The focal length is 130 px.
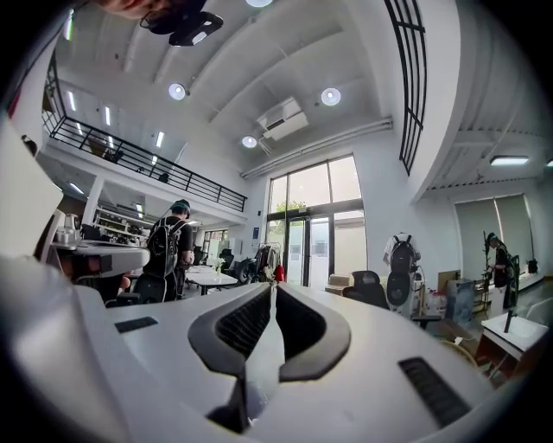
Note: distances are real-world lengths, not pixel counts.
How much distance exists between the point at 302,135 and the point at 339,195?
286.5 cm

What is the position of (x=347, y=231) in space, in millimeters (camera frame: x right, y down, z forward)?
(2045, 316, 3459)

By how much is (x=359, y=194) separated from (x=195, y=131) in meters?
6.590

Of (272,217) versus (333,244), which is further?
(272,217)

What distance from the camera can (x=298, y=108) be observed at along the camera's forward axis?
124.03 inches

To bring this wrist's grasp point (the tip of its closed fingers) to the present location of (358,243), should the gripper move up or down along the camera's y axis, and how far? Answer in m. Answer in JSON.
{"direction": "down", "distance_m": 0.581}

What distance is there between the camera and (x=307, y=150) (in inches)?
165.12

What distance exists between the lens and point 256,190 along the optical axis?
5.798 metres

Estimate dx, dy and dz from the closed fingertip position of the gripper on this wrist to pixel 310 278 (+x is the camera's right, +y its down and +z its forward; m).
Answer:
(1.065, 1.734, 3.667)

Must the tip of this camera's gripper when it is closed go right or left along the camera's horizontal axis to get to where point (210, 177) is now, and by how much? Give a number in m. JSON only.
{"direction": "left", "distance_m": 2.697}

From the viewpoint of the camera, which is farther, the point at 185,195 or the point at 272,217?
the point at 272,217

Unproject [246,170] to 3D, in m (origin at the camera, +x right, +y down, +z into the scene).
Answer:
(-1.475, -2.501, 6.144)

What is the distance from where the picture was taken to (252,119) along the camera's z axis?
4274 millimetres

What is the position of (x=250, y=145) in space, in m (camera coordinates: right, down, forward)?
(-0.971, -2.760, 4.390)

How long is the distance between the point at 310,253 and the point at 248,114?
5.468 meters

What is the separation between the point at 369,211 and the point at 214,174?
18.687ft

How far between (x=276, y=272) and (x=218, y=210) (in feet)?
10.265

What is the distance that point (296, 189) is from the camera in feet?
15.700

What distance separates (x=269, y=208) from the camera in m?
5.376

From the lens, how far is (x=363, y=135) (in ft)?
11.038

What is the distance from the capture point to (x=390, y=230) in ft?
8.482

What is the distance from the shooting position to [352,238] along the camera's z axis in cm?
332.4

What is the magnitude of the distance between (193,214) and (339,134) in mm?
6002

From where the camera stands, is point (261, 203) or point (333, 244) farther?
point (261, 203)

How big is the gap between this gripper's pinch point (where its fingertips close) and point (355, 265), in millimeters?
3875
